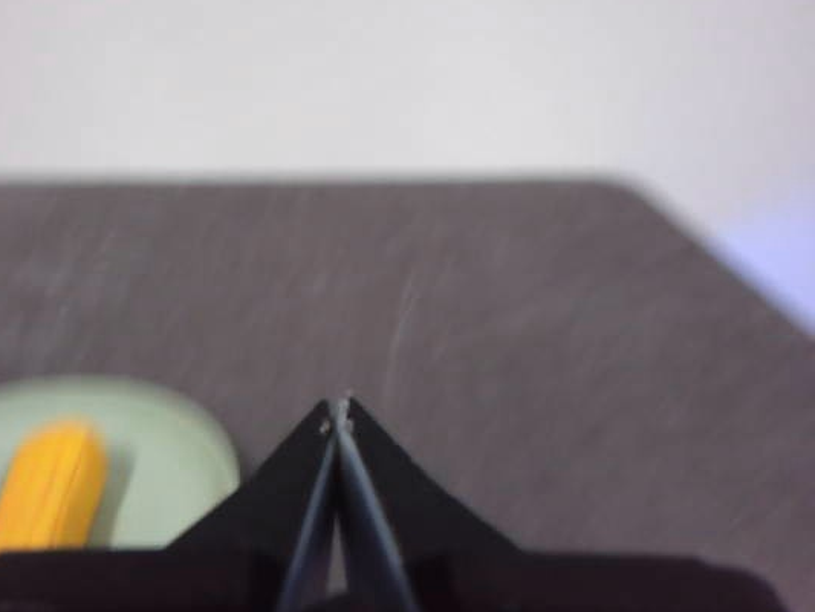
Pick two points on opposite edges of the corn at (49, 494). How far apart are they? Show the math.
Actual size ≈ 4.1 cm
Edges: (4, 480), (96, 510)
Size in the image = √((96 − 4)² + (510 − 480)²) = 97 px
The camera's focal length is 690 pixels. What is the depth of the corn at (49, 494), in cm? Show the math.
Distance from the camera = focal length × actual size ÷ size in the image = 690 × 4.1 ÷ 97 = 29.2 cm
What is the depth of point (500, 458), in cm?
37.4
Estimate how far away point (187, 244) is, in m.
0.633
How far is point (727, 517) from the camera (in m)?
0.336
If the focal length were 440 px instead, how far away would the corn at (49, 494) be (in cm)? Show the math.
Distance from the camera = focal length × actual size ÷ size in the image = 440 × 4.1 ÷ 97 = 18.6 cm
